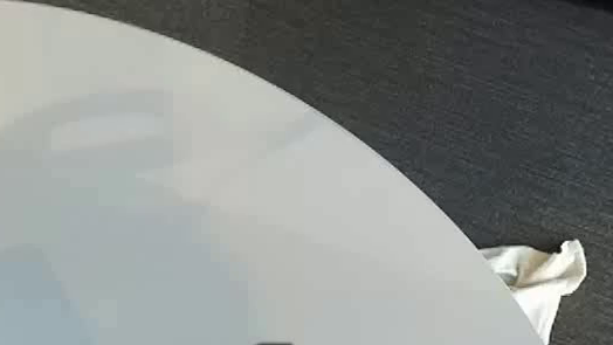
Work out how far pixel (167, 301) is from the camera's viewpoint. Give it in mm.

599 mm

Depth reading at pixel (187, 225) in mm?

594 mm

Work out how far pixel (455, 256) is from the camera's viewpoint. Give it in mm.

569 mm

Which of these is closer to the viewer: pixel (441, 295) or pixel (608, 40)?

Pixel (441, 295)

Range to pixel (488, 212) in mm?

1297 mm

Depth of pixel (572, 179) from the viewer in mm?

1273 mm

